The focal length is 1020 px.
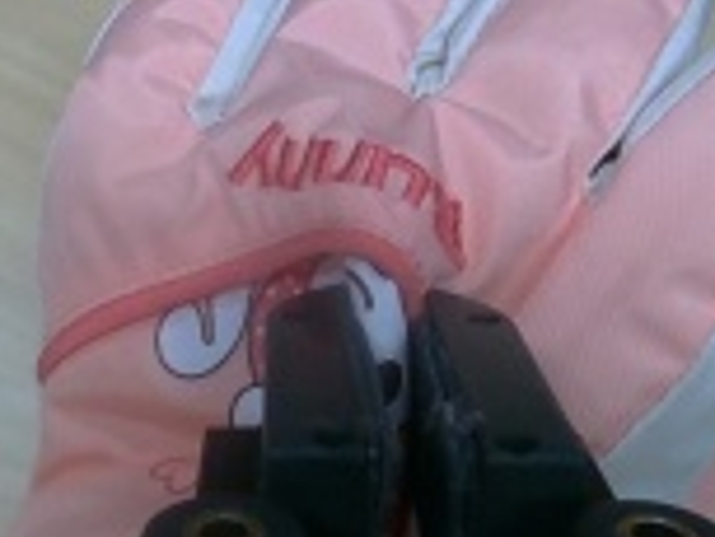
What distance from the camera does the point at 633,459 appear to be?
4.93 inches

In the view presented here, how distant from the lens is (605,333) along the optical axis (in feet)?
0.419

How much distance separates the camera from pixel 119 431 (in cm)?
14.4

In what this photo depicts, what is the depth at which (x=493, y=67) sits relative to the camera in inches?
5.82

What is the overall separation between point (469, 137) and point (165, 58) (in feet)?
0.183

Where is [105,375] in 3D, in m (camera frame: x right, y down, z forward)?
(-0.038, 0.016, 0.148)

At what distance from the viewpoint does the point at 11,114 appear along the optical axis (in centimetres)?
26.1

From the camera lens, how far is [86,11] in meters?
0.284

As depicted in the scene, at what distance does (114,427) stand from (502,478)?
8.2 cm

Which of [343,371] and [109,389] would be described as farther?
[109,389]

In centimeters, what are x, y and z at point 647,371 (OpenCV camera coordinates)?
(3.4, 1.3, 12.4)

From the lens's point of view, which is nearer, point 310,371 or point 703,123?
point 310,371

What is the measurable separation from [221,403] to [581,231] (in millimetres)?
53

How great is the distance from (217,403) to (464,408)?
0.195ft

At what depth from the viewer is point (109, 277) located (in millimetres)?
156

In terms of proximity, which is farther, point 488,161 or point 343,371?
point 488,161

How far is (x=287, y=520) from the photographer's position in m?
0.074

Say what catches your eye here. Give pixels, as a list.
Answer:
- glove [413,100]
